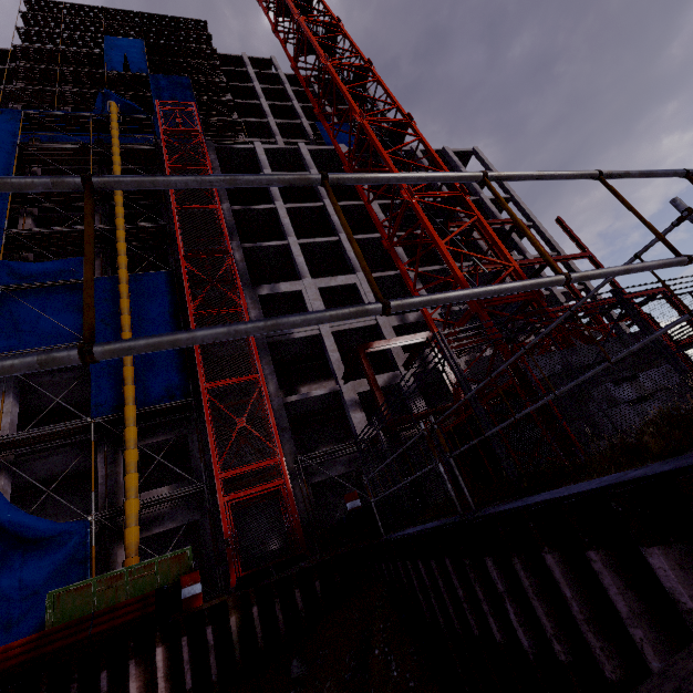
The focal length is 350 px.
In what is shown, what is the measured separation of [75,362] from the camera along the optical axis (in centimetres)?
65

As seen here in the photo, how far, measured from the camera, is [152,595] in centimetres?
812

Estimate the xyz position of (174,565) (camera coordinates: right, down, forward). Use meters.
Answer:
(-5.44, 6.92, 11.22)

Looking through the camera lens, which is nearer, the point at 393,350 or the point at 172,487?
the point at 172,487

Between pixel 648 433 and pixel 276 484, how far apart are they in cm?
1293

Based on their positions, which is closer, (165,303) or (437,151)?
(165,303)

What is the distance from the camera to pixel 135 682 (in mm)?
7142

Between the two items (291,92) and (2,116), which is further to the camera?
(291,92)

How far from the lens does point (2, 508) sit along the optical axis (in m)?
12.5

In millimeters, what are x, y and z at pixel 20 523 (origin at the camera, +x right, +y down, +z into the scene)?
(-11371, 6161, 12379)

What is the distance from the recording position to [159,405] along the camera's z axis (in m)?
16.1

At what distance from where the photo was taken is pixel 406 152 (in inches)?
1448

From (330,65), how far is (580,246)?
70.5 feet

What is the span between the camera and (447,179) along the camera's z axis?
1240 mm

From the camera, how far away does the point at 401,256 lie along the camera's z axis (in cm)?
2728

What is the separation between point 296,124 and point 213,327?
5000 centimetres

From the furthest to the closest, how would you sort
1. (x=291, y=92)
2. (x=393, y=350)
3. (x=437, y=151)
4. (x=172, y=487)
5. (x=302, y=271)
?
1. (x=291, y=92)
2. (x=437, y=151)
3. (x=302, y=271)
4. (x=393, y=350)
5. (x=172, y=487)

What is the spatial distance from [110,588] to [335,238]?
2363 centimetres

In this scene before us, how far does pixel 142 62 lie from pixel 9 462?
42921mm

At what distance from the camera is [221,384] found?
16005 mm

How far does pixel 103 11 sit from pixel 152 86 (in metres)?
19.3

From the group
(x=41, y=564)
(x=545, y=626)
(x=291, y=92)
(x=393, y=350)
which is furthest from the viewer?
(x=291, y=92)

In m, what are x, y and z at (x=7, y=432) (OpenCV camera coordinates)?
(-15.06, 3.81, 15.76)
